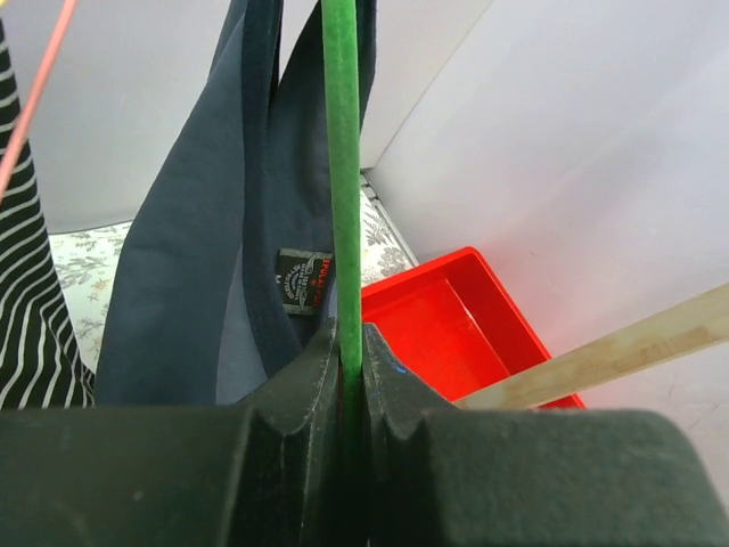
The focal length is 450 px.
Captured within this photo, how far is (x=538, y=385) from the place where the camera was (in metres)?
0.302

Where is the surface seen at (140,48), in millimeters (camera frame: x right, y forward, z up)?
(-194, 399, 207)

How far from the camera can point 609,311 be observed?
1.959 ft

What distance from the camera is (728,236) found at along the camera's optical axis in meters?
0.485

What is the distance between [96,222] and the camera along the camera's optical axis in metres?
0.544

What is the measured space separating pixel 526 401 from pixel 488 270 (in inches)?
16.25

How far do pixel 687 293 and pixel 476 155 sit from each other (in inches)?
13.01

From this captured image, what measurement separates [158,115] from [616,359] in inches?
18.73

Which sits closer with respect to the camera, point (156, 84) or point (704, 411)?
point (156, 84)

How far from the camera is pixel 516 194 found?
649mm

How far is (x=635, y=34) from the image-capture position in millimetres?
496

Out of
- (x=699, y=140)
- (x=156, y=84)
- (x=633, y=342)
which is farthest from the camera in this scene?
(x=699, y=140)

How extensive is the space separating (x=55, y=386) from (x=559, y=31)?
0.632 metres

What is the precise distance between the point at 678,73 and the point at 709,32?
4.1 centimetres

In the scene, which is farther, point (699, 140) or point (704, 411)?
point (704, 411)

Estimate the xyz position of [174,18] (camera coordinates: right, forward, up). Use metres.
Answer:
(-0.160, 0.392, 0.230)

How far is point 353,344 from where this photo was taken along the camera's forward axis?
10.5 centimetres

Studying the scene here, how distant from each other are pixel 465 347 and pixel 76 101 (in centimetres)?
59.0

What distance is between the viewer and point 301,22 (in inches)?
18.52

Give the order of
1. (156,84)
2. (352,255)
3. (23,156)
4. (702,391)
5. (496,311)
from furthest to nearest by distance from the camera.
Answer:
(496,311) → (702,391) → (156,84) → (23,156) → (352,255)

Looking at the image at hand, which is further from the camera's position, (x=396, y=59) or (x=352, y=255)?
(x=396, y=59)

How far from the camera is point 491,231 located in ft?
2.284

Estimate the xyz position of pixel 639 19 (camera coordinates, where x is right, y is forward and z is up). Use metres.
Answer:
(0.315, 0.489, 0.285)
